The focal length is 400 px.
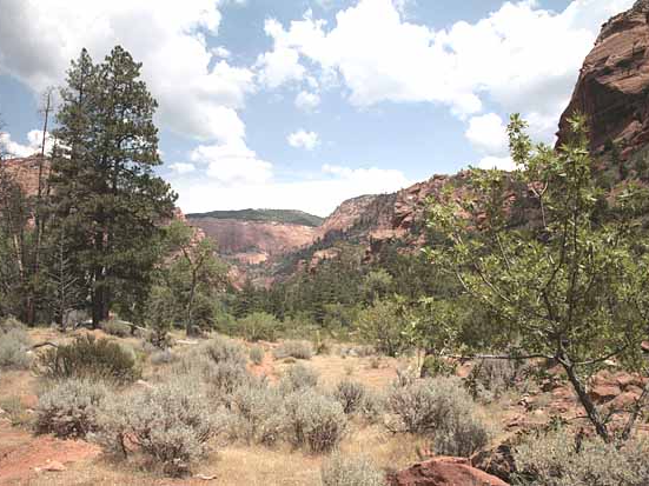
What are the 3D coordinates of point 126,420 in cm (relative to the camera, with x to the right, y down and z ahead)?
(-265, 238, 520)

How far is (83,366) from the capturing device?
8652mm

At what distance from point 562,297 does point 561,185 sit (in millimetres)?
1282

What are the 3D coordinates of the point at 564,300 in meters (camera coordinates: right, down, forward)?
(2.58, 0.62, 4.37)

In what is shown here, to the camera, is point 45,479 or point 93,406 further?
point 93,406

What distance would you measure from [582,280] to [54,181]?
21388mm

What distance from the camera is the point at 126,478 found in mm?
4621

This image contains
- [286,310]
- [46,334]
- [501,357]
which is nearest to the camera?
[501,357]

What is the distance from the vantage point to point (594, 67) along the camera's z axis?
72440 mm

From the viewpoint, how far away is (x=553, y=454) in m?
3.37

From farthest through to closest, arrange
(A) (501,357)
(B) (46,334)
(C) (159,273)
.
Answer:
(C) (159,273) > (B) (46,334) > (A) (501,357)

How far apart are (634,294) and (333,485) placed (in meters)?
3.81

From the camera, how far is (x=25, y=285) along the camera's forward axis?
61.4 feet

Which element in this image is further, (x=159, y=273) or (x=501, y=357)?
(x=159, y=273)

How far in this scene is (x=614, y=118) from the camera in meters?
65.0

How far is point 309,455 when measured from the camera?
6.05m

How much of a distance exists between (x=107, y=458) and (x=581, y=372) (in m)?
6.09

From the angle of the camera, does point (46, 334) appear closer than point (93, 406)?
No

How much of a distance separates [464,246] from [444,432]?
342 centimetres

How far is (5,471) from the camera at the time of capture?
15.8 ft

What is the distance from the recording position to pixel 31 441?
5.83 meters

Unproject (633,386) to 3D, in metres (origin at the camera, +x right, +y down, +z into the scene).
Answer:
(6.30, 2.94, 8.35)

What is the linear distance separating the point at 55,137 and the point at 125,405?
1862 cm
